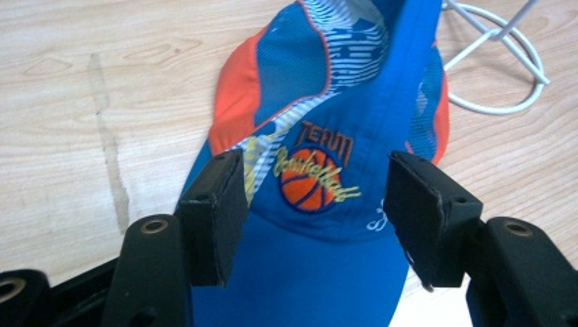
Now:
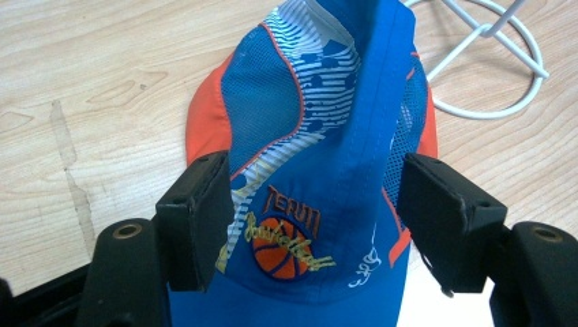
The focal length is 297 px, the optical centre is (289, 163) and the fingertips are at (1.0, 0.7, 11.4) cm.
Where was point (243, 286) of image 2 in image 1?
[267, 221]
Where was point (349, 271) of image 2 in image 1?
[371, 208]
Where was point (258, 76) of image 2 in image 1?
[291, 44]
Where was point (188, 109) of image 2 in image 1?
[220, 72]
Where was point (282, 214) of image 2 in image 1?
[315, 145]
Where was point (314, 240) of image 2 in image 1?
[344, 168]
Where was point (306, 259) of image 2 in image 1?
[333, 189]
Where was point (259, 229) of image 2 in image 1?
[290, 162]
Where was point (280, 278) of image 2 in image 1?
[305, 210]
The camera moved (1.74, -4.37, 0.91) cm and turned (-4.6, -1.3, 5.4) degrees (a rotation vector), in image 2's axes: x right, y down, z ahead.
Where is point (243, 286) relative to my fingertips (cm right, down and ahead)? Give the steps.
In image 1: (267, 221)
Lens distortion: small
Corrected for the turn = (267, 221) rotated by (4.6, 1.3, -5.4) degrees = (278, 198)
Parallax in y = 198 - 286 = -88 px
Pixels from centre = 198 - 163 = 35 px
Depth = (focal length * move down - pixels from centre * move ahead) / parallax = (297 * (-4.37) - 35 * 0.91) / (-88) = (-1297.89 - 31.85) / (-88) = -1329.74 / (-88) = 15.1 cm
Right of the camera = (x - centre x) * depth / focal length = (243 - 289) * 15.1 / 297 = -2.3 cm
Down from the camera = (y - centre y) * depth / focal length = (286 - 163) * 15.1 / 297 = 6.3 cm
From the fingertips = (right, down, depth) - fingertips = (-2.3, 6.3, 15.1) - (1.0, 0.7, 11.4) = (-3.3, 5.6, 3.7) cm
Would closing now pinch that exact spot? no
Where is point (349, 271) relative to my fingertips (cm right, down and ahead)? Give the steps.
In image 1: (371, 208)
Lens distortion: small
Corrected for the turn = (371, 208) rotated by (4.6, 1.3, -5.4) degrees = (380, 176)
Parallax in y = 176 - 271 = -95 px
Pixels from centre = 176 - 163 = 13 px
Depth = (focal length * move down - pixels from centre * move ahead) / parallax = (297 * (-4.37) - 13 * 0.91) / (-95) = (-1297.89 - 11.83) / (-95) = -1309.72 / (-95) = 13.8 cm
Right of the camera = (x - centre x) * depth / focal length = (349 - 289) * 13.8 / 297 = 2.8 cm
Down from the camera = (y - centre y) * depth / focal length = (271 - 163) * 13.8 / 297 = 5.0 cm
From the fingertips = (right, down, depth) - fingertips = (2.8, 5.0, 13.8) - (1.0, 0.7, 11.4) = (1.8, 4.3, 2.4) cm
Would closing now pinch that exact spot? no
